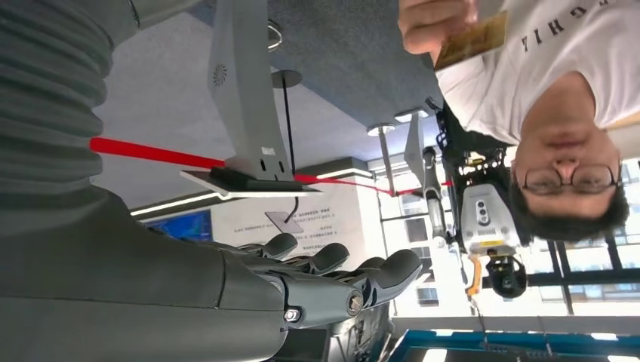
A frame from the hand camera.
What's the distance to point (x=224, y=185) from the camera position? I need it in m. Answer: About 1.239 metres.
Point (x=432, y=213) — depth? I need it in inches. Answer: It's 77.9 inches away.
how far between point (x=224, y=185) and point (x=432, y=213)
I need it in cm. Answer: Roughly 129.5 centimetres in a straight line.
